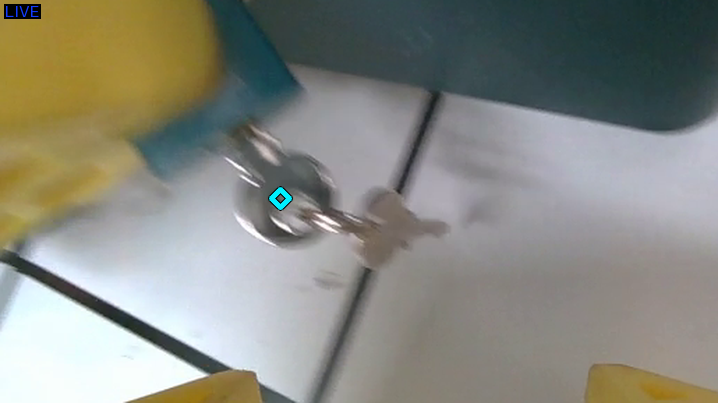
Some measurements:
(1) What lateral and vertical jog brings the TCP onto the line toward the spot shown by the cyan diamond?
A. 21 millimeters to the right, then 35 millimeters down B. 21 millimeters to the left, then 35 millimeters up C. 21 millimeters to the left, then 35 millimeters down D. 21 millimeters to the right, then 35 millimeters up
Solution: B.
